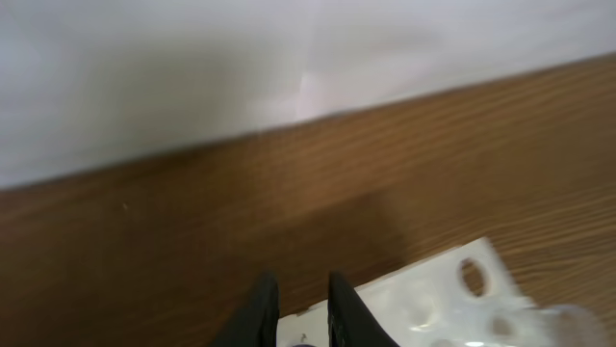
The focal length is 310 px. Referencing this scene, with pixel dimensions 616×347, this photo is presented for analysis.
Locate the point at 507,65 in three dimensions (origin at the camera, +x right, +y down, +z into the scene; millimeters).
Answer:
(203, -107, 303)

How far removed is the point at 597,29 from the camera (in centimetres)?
30.4

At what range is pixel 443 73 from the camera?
0.279 m

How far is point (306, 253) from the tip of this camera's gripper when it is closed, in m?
0.132

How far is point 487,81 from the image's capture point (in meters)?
0.315

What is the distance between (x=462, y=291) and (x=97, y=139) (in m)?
0.238

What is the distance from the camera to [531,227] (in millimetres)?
252

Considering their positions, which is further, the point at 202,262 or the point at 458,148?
the point at 458,148

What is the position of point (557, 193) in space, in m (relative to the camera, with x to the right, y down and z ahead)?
(0.222, 0.016, 0.268)

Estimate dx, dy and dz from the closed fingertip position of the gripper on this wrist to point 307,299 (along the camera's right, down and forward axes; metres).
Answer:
(0.004, 0.050, 0.117)

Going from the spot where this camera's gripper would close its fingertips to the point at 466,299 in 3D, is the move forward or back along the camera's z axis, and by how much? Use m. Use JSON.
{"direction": "forward", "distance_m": 0.036}

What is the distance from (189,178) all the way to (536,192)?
29.1 cm

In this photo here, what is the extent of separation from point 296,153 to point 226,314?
131mm

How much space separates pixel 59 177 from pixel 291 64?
0.640ft

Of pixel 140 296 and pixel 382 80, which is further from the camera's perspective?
pixel 382 80

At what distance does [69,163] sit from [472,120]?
1.123 ft

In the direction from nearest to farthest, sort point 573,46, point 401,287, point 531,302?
point 401,287 → point 531,302 → point 573,46

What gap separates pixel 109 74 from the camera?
173mm

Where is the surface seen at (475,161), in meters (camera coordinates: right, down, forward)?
(0.154, -0.011, 0.274)

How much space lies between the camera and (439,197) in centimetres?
25.6

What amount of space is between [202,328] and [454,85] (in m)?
0.299

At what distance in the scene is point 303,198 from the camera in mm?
245

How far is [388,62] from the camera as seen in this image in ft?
0.792

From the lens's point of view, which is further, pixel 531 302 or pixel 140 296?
pixel 531 302

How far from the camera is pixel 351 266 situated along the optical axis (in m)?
0.226

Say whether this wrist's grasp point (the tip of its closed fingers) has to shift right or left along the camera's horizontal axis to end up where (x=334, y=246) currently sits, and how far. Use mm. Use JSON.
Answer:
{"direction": "right", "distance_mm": 24}

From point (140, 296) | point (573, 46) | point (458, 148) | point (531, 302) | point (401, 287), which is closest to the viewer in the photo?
point (401, 287)
